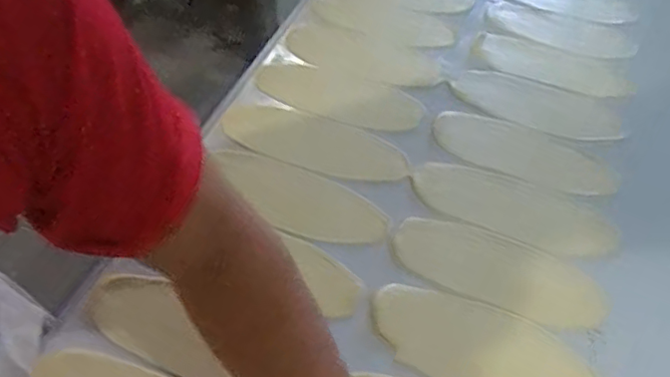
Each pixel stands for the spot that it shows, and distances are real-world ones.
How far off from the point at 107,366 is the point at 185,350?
0.070 meters

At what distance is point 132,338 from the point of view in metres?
0.560

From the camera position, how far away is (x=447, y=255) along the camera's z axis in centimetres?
62.9

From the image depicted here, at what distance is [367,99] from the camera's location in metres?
0.797

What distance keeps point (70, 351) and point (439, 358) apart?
0.341 metres

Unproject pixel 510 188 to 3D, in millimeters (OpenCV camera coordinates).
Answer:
(210, 1, 706)

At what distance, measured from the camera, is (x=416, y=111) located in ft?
2.552

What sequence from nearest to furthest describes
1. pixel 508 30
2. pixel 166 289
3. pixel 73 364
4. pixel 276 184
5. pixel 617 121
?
pixel 73 364 < pixel 166 289 < pixel 276 184 < pixel 617 121 < pixel 508 30

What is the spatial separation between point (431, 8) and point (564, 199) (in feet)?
1.368

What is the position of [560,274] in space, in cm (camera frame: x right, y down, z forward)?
(23.8, 9.1, 62.3)

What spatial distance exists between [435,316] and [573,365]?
137 millimetres

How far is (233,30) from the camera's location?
220.7 cm

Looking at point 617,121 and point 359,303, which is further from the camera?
point 617,121

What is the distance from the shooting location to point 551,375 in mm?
556

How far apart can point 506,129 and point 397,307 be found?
0.313 meters

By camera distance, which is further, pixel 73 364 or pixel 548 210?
pixel 548 210

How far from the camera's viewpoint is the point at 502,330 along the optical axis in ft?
1.903

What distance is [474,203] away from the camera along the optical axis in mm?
683

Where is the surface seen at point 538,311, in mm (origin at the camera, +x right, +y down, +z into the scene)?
(205, 124, 594)

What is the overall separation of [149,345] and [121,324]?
0.036 meters

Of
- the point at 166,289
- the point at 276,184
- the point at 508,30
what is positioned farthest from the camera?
the point at 508,30

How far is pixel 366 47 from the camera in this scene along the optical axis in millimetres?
895

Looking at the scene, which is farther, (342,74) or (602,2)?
(602,2)
